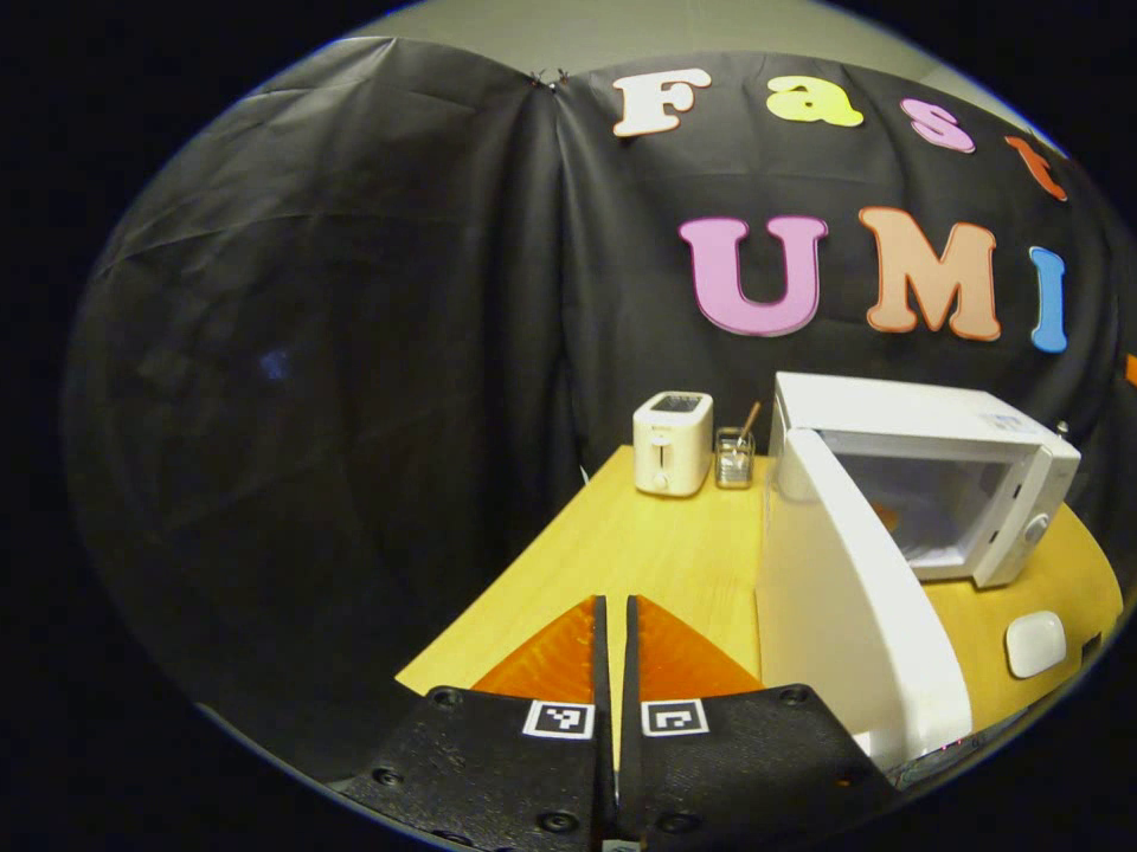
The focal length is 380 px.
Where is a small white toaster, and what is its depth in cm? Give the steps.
Position in the image: (672, 418)
Edges: (634, 443), (711, 443)
Apparent span = 711 - 634 = 77 px
True span: about 13.9 cm
Depth = focal length * true span / apparent span = 380 * 13.9 / 77 = 68.6 cm
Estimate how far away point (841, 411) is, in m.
0.39
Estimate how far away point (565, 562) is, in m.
0.51
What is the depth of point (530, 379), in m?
0.83
